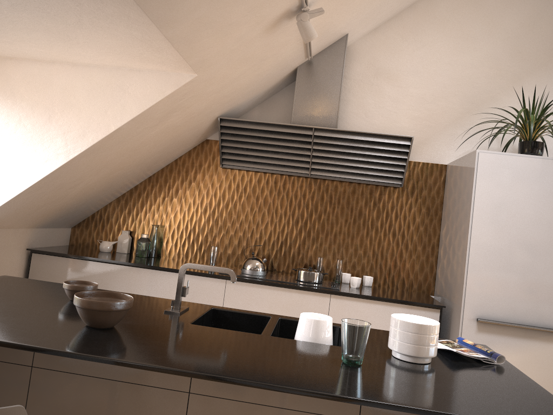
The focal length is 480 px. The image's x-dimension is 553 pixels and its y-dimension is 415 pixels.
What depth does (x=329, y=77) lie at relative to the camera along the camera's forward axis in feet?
12.5

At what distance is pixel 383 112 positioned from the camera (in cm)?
405

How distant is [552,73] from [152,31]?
10.9 feet

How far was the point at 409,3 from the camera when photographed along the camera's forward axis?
4032 mm

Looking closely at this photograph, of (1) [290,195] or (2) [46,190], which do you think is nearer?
(2) [46,190]

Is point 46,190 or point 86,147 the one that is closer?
point 86,147

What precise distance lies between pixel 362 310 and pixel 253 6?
2.12 meters

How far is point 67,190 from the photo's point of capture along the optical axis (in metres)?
3.40

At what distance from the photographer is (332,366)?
1.59m

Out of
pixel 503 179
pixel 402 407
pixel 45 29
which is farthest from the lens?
pixel 503 179

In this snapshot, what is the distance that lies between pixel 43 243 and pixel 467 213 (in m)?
3.24

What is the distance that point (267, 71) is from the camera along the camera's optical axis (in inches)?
140

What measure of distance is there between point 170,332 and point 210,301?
1722 millimetres

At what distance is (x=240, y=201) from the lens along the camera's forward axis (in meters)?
4.12

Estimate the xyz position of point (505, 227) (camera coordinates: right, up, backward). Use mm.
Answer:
(1499, -265, -3129)

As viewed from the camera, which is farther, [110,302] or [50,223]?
[50,223]

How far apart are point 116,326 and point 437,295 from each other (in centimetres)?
276

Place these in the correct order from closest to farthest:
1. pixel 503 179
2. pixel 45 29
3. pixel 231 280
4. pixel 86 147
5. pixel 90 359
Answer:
pixel 90 359
pixel 231 280
pixel 45 29
pixel 86 147
pixel 503 179

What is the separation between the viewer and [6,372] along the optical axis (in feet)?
5.82

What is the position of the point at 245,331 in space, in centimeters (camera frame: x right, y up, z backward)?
(-15, -69, -229)

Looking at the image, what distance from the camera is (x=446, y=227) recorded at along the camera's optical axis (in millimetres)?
3735

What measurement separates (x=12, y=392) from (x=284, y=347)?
1019mm

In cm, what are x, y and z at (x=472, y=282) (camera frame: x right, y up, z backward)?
(128, -62, -312)
